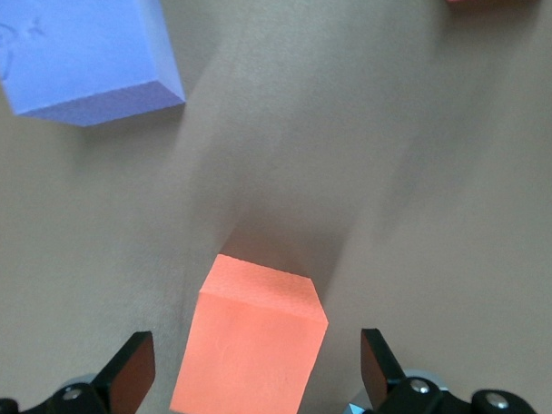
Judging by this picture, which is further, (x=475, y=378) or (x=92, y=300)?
(x=475, y=378)

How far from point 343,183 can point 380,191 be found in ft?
0.078

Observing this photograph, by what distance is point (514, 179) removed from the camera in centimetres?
21.7

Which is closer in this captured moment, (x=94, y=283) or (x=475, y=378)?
(x=94, y=283)

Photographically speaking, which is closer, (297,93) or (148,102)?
(148,102)

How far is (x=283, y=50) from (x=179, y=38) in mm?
59

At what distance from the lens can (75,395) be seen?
0.102 meters

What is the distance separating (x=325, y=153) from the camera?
209mm

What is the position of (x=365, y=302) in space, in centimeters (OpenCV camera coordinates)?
(5.7, 6.2, 22.4)

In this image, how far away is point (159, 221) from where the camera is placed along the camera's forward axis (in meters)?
0.210

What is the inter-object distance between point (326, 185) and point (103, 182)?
131mm

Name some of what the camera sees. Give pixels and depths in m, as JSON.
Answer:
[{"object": "orange cube", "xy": [250, 352], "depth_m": 0.163}]

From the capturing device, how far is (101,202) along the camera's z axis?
0.677ft

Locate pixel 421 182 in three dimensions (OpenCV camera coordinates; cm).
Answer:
(9.0, -1.5, 21.4)

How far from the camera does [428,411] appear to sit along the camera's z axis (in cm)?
9.2

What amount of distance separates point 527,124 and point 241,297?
20.1cm

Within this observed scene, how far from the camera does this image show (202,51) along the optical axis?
7.77 inches

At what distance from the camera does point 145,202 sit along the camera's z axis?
20.8 centimetres
